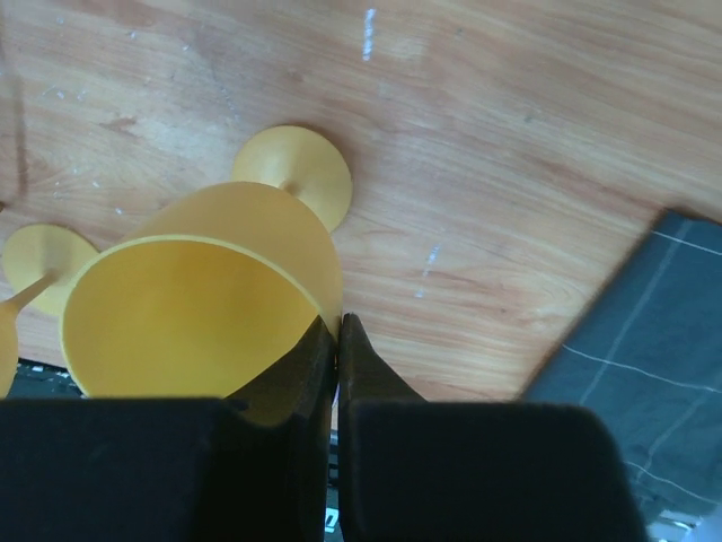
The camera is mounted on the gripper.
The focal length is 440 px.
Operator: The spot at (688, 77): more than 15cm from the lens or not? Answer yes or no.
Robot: yes
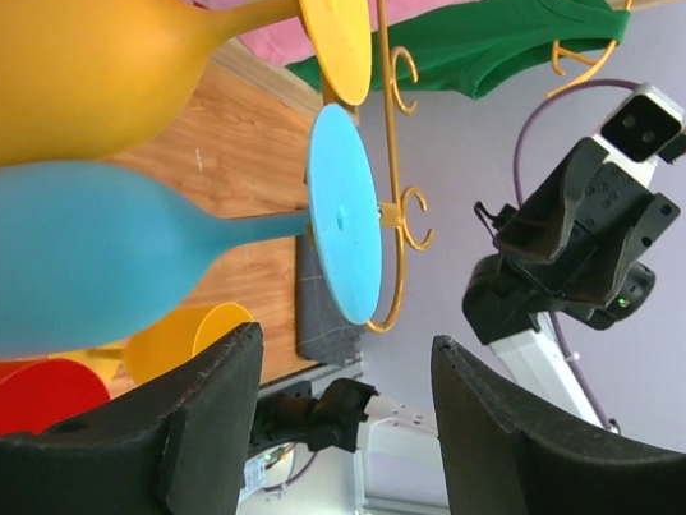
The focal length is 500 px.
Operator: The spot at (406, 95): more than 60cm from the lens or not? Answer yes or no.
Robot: yes
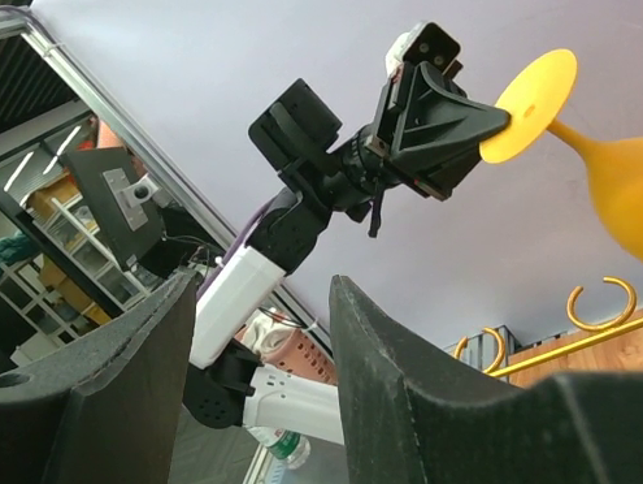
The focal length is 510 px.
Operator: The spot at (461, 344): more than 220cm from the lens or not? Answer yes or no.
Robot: no
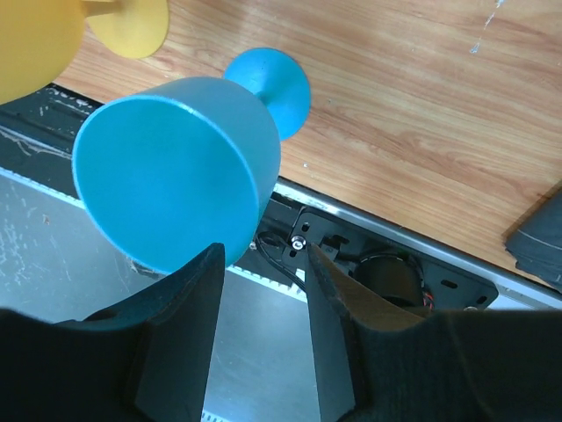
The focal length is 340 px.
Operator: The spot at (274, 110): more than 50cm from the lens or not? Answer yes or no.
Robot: no
